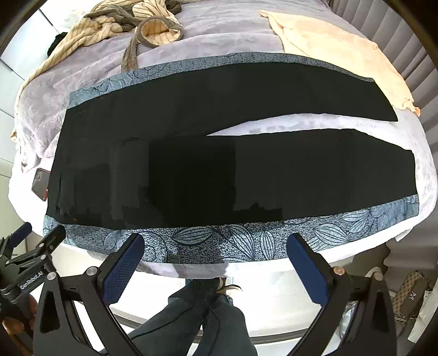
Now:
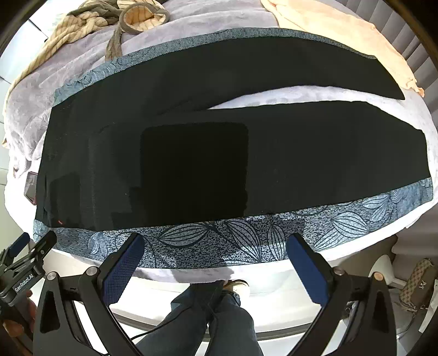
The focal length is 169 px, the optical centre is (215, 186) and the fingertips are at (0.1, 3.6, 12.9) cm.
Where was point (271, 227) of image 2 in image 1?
[264, 232]
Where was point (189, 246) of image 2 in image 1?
[197, 244]
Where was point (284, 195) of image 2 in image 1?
[275, 208]
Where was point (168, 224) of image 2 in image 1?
[181, 226]
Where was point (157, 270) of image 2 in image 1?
[166, 266]
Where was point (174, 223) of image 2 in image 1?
[186, 225]
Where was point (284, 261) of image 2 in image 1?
[273, 261]
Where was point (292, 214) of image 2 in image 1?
[280, 222]
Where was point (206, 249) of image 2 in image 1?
[210, 247]
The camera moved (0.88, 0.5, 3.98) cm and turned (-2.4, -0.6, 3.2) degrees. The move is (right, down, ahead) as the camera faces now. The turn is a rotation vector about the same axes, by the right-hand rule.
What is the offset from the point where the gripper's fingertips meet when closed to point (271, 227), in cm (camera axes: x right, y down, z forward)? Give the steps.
Match in image 1: (264, 232)
Lens distortion: small
Without the rotation = (264, 232) rotated by (2.4, 0.6, -3.2) degrees = (268, 222)
Disparity in y = 222 - 227 = -5 px, too small to triangulate
Depth ~ 14.0 cm
Right of the camera ~ 5.0 cm
Down from the camera ~ 3.6 cm
From the fingertips = (right, down, depth) - fingertips = (5.0, 3.6, 14.0) - (0.1, 3.6, 12.9) = (4.9, 0.0, 1.1) cm
Would the fingertips close on that exact spot? maybe
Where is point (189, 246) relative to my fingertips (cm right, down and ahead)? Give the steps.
Match in image 1: (197, 244)
Lens distortion: small
Without the rotation = (197, 244) rotated by (2.4, 0.6, -3.2) degrees = (202, 237)
Disparity in x = 202 - 189 = 13 px
Pixels from centre = 202 - 215 = -13 px
Depth = (focal length * move right - pixels from centre * move ahead) / disparity = (169 * 0.88 - (-13) * 3.98) / 13 = (148.72 - (-51.74)) / 13 = 200.46 / 13 = 15.4 cm
Right of the camera ~ -2.5 cm
Down from the camera ~ 5.8 cm
From the fingertips = (right, down, depth) - fingertips = (-2.5, 5.8, 15.4) - (0.1, 3.6, 12.9) = (-2.6, 2.2, 2.5) cm
Would the fingertips close on that exact spot? no
